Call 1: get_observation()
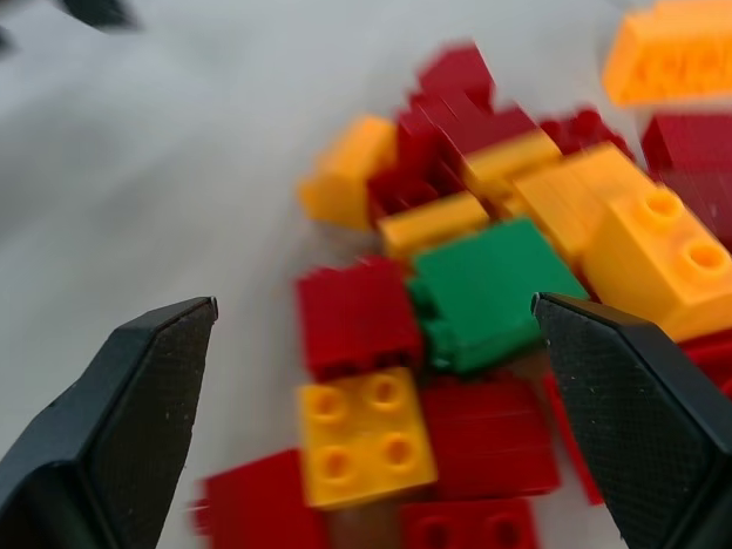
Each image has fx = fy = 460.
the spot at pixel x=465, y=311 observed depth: 0.119 m
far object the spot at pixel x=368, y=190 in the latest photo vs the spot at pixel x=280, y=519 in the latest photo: the spot at pixel x=368, y=190 in the latest photo
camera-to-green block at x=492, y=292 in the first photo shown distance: 0.122 m
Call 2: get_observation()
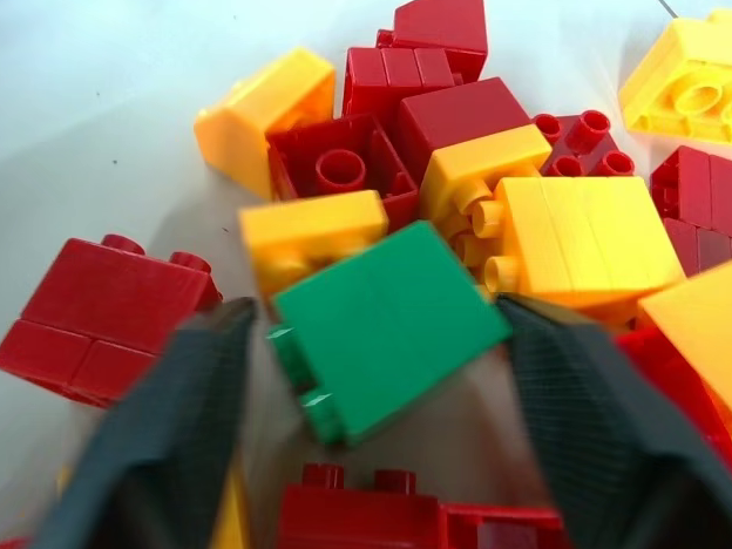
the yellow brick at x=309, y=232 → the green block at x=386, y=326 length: 0.026 m
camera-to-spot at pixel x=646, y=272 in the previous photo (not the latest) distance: 0.112 m
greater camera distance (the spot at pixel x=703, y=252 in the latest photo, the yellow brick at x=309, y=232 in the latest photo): the spot at pixel x=703, y=252 in the latest photo
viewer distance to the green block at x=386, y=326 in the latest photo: 0.088 m
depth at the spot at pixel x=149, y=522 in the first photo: 0.067 m
